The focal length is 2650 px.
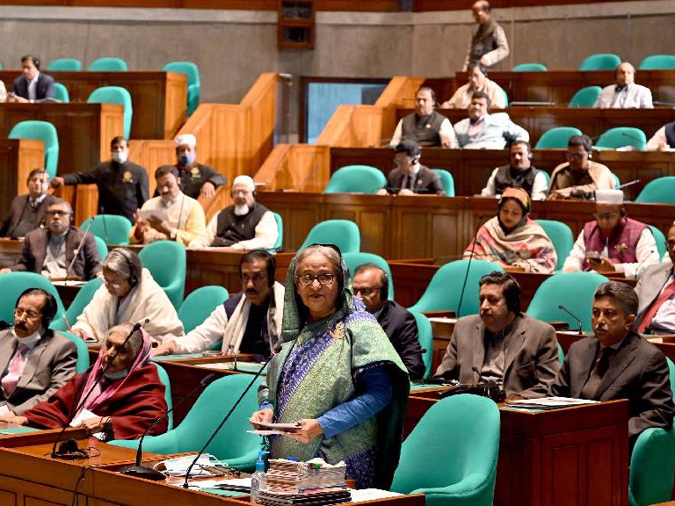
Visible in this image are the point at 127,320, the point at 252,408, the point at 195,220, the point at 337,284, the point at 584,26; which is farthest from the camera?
the point at 584,26

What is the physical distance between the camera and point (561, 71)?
1872cm

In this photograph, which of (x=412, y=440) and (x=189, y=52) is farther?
(x=189, y=52)

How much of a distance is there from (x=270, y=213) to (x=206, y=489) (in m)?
8.18

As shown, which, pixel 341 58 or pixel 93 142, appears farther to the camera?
pixel 341 58

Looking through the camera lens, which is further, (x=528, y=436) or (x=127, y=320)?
(x=127, y=320)

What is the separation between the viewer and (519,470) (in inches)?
274

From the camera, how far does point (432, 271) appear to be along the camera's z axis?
1201 centimetres

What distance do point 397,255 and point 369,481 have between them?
350 inches

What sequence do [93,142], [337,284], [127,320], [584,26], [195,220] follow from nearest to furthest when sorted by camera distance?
1. [337,284]
2. [127,320]
3. [195,220]
4. [93,142]
5. [584,26]

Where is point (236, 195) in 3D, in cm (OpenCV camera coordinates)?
(-51, -29, 1345)

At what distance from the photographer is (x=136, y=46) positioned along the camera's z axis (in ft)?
75.2

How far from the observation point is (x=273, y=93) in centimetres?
1983

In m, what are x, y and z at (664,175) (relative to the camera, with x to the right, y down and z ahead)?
(1.80, -0.43, 14.60)

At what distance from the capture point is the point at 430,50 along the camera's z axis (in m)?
23.2

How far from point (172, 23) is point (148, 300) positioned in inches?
518

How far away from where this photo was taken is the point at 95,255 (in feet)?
41.8

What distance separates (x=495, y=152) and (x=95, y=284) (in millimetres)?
5156

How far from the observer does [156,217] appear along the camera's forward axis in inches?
555

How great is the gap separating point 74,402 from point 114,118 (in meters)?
9.85

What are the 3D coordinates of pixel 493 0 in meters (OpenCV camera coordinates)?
(1.33, -2.16, 22.66)

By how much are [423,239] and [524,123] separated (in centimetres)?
337

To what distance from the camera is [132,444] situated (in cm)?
698
